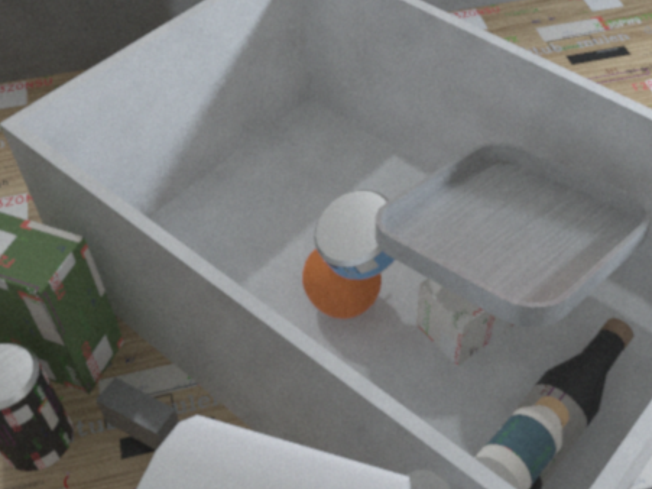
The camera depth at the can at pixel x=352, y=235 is 806 millimeters.
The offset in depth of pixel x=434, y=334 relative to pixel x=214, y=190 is -160 millimeters.
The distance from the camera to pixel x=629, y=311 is 891 millimeters.
